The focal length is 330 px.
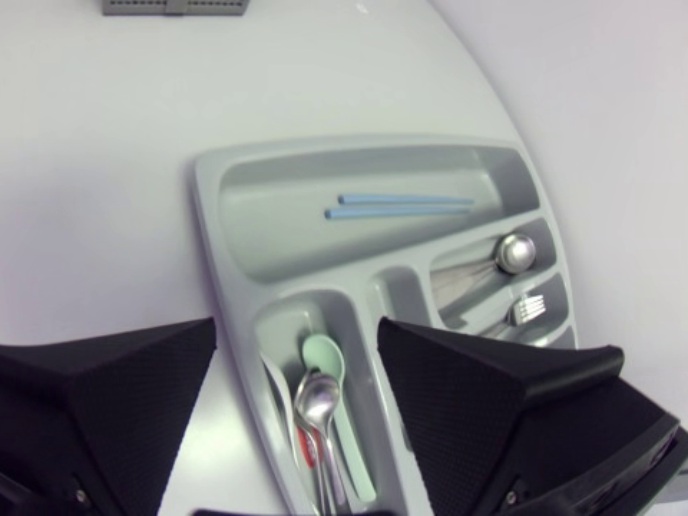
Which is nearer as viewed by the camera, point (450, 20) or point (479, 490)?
point (479, 490)

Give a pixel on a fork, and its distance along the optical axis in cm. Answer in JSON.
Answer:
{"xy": [529, 306], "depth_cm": 31.1}

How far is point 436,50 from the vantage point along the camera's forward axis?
1.391ft

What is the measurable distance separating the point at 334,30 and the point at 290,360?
1.125ft

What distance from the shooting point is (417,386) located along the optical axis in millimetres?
84

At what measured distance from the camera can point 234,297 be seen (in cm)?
15.3

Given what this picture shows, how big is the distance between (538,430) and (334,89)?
301mm

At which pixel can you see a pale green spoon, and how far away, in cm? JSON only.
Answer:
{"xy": [323, 357], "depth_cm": 18.6}

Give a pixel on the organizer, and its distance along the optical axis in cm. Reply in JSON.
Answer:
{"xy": [287, 214], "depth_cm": 21.6}

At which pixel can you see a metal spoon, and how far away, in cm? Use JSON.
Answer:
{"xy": [317, 407], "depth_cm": 18.2}

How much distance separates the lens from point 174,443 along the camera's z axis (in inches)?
2.82

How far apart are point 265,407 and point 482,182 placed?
0.341 meters

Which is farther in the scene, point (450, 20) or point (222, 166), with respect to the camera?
point (450, 20)

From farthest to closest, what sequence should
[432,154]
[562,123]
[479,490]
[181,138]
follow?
[562,123], [432,154], [181,138], [479,490]

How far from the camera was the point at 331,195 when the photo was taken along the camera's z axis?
23.9cm

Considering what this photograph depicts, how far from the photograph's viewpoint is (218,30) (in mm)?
227

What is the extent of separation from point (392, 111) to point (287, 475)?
0.325 m

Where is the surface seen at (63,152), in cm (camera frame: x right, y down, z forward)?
(-17.7, -6.7, 14.3)

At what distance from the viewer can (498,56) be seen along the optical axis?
0.483 m

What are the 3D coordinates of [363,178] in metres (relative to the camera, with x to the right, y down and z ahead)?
(0.016, -0.064, 0.257)

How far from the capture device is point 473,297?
28.9 cm
